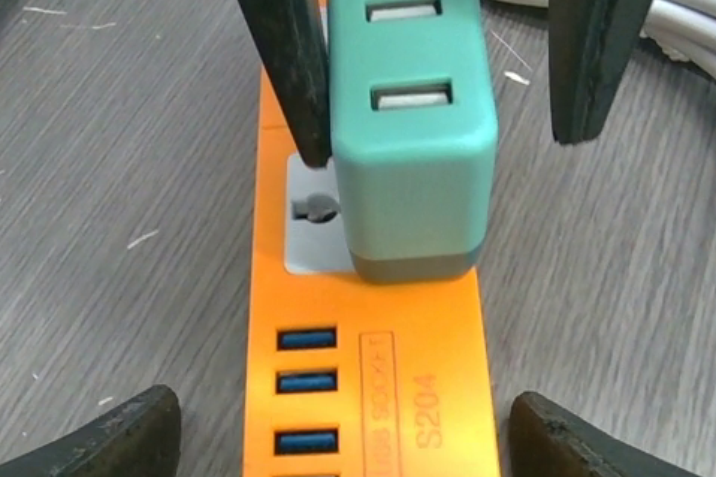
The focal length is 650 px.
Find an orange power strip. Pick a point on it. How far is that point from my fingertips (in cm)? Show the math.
Where the fingertips would meet: pixel (344, 405), depth ≈ 14.9 cm
Orange power strip: pixel (371, 473), depth ≈ 11.6 cm
Ahead = object depth - fingertip depth = 11.6 - 14.9 = -3.3 cm
Right of the fingertips ≈ 0.5 cm
Down from the fingertips ≈ 0.8 cm
Total distance = √(ahead² + right² + down²) = √((-3.3)² + 0.5² + 0.8²) = 3.4 cm
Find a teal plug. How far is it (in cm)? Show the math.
Position in the image: (410, 79)
Edge pixels: (332, 129), (497, 117)
Size in pixels = √((497 - 332)² + (129 - 117)²) = 165 px
Actual size ≈ 2.5 cm
Distance from the camera = focal length × actual size / size in pixels = 650 × 2.5 / 165 = 9.8 cm
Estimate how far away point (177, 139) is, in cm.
20.0
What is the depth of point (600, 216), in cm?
17.6
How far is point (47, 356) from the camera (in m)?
0.170
